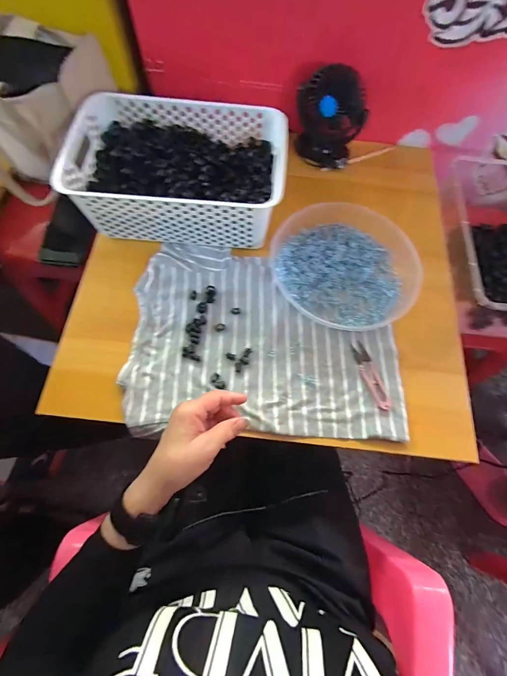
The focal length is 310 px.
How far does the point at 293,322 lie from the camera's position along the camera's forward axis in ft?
1.565

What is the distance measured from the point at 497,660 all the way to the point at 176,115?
137.4 cm

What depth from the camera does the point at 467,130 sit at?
1.932ft

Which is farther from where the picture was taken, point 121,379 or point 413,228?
point 413,228

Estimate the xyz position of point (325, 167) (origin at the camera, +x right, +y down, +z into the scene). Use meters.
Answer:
(0.139, -0.328, 0.594)

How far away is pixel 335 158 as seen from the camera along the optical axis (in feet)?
1.954

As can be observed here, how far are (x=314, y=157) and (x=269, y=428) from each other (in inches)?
20.28

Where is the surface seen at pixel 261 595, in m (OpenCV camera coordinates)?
(0.008, 0.268, 0.332)

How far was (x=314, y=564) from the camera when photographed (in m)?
0.426

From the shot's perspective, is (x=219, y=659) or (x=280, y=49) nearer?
(x=219, y=659)

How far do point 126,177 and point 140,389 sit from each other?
34.1 centimetres

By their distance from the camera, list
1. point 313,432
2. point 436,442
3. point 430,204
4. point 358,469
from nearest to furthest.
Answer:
point 313,432
point 436,442
point 430,204
point 358,469

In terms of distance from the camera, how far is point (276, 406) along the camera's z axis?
17.12 inches

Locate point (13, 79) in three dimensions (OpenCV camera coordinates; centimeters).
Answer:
(-39.0, -42.1, 50.4)

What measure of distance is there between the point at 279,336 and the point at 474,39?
54.3cm

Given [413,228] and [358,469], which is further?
[358,469]

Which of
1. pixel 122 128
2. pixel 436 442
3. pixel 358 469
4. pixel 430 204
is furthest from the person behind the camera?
pixel 358 469

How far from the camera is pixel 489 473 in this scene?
852 mm

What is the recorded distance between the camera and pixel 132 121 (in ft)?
1.688

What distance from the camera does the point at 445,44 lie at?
0.476m

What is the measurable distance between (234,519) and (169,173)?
1.776ft

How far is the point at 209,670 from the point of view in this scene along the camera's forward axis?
0.751 feet

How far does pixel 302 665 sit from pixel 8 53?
0.838 m
